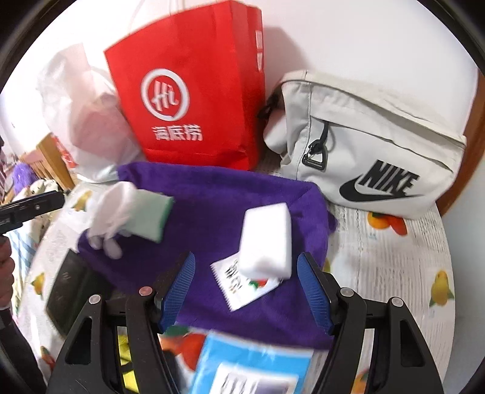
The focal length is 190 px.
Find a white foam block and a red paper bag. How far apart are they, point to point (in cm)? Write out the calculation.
White foam block: at (265, 246), depth ≈ 18.0 cm
Red paper bag: at (187, 75), depth ≈ 18.2 cm
Difference across the image ≈ 22.1 cm
Depth difference = 18.2 - 18.0 = 0.2 cm
Straight-line distance = √(difference across the image² + depth difference²) = √(22.1² + 0.2²) = 22.1 cm
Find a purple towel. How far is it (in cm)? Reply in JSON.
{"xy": [212, 197], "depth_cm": 28.5}
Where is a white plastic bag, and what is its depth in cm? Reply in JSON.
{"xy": [95, 137], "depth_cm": 24.9}
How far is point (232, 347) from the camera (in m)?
0.12
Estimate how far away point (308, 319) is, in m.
0.15
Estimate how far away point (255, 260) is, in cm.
17.5
